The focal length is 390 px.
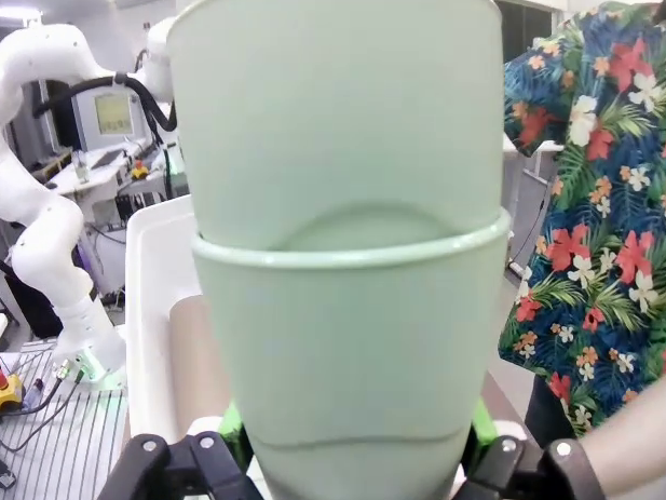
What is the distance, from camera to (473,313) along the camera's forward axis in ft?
0.243

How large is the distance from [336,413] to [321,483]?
0.091ft

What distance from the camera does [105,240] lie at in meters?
2.260

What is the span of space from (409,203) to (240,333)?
4.2 centimetres

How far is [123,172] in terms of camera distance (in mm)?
2304

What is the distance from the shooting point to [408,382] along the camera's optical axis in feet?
0.241

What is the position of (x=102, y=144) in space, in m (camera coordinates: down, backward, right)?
(-0.991, -3.028, -2.112)

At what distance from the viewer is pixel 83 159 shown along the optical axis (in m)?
2.068

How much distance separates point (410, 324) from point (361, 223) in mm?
21

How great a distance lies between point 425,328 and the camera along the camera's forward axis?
0.069 metres

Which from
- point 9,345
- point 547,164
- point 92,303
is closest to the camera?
point 92,303

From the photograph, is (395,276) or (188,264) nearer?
(395,276)

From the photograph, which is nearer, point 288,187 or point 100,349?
point 288,187

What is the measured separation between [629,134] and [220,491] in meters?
0.549

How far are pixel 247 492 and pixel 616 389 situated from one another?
57.5 cm

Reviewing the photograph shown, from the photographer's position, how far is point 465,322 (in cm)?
7.4

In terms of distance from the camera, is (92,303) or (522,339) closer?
(522,339)

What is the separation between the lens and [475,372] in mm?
83

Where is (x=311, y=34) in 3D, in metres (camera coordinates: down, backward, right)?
(-0.033, -0.053, -0.003)

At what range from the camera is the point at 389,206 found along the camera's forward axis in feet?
0.206

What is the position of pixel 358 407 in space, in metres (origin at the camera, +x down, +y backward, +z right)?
(0.032, -0.075, 0.005)

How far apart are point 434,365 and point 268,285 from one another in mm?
37

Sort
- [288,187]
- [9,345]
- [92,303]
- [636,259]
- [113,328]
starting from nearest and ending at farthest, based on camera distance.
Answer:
[288,187]
[636,259]
[92,303]
[113,328]
[9,345]
